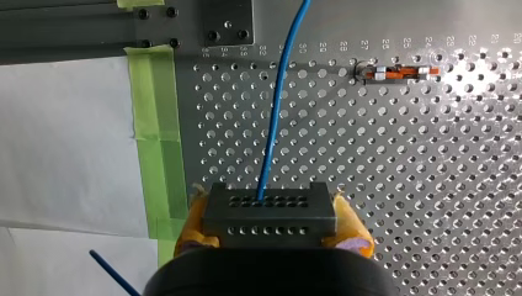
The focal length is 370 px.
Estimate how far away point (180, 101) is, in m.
0.397
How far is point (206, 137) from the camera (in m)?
0.403
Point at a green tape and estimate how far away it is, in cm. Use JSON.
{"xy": [150, 61], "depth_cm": 39.1}
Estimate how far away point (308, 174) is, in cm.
40.0
